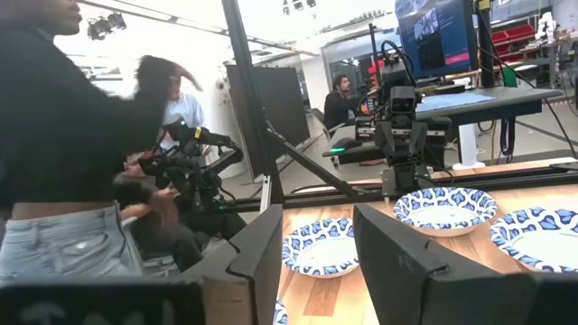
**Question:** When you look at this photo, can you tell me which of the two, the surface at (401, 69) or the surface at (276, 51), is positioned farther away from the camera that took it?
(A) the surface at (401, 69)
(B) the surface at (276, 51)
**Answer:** (B) the surface at (276, 51)

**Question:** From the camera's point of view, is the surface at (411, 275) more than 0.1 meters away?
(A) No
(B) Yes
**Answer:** (A) No

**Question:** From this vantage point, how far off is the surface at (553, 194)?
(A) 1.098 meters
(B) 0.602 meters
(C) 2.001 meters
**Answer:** (B) 0.602 meters

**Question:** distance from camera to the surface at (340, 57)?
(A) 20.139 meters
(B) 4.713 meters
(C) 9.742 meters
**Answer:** (B) 4.713 meters

